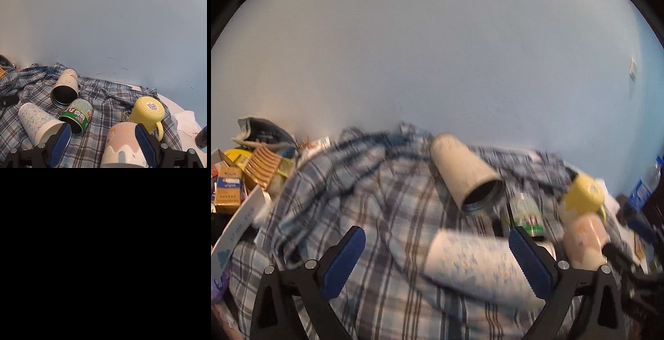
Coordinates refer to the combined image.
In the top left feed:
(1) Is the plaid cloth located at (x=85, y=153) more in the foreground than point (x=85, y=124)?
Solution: yes
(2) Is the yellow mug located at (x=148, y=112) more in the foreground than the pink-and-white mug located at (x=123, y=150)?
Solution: no
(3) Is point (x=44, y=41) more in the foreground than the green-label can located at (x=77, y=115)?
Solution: no
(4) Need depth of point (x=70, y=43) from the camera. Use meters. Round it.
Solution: 0.44
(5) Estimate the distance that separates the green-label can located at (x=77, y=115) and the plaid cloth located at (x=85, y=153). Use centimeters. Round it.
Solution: 9
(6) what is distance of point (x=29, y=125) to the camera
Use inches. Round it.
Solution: 6
